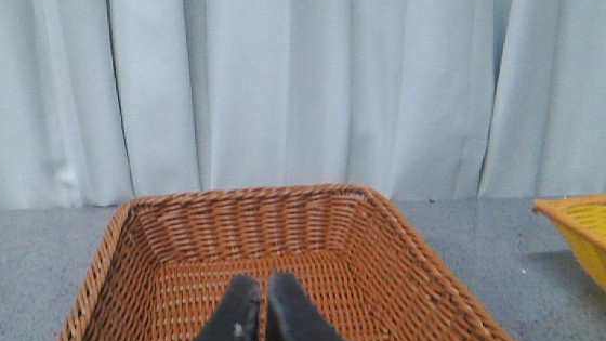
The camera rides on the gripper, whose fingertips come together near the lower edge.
[INFO] axial distance tip to the brown wicker basket located at x=171, y=250: 34.2 cm
[INFO] gripper lateral delta to the brown wicker basket located at x=171, y=250: Left 7.7 cm
